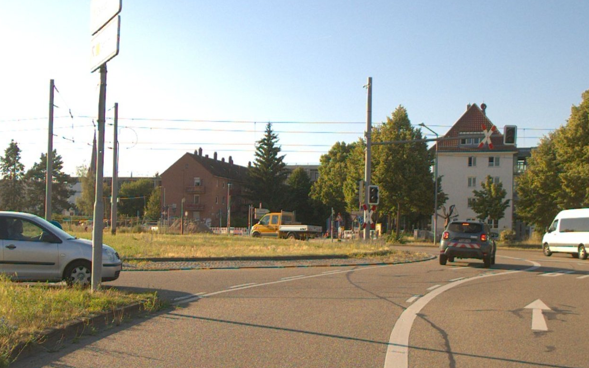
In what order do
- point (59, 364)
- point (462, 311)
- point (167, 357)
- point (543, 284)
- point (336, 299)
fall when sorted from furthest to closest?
1. point (543, 284)
2. point (336, 299)
3. point (462, 311)
4. point (167, 357)
5. point (59, 364)

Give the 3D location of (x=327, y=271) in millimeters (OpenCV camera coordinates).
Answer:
(947, 2377, 22004)

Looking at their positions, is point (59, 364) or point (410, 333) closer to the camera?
point (59, 364)

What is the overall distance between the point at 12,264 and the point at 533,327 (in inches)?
364

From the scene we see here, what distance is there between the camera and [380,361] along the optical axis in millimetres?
8541

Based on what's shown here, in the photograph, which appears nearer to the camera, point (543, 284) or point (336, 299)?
point (336, 299)

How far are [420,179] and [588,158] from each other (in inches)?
689

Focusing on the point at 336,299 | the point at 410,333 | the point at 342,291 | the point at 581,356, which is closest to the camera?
the point at 581,356

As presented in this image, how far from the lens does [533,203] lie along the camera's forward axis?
71.7 m

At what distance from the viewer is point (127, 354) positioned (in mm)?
8063

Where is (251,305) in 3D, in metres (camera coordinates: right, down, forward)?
(-0.75, 2.01, 13.33)

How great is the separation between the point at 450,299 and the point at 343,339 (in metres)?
6.47

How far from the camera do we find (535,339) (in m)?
11.0

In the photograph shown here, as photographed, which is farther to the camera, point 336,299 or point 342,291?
point 342,291

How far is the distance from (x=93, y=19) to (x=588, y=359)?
9.23 m

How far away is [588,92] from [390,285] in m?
45.2

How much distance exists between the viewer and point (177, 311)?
1187 centimetres

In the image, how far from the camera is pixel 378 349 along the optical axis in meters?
9.39

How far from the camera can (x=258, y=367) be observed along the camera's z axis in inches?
309

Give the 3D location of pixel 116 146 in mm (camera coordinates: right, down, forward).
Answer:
(-12159, -2472, 51804)

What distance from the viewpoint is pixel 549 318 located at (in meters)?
13.5

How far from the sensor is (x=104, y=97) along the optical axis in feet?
41.5

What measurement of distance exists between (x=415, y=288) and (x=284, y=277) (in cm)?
333
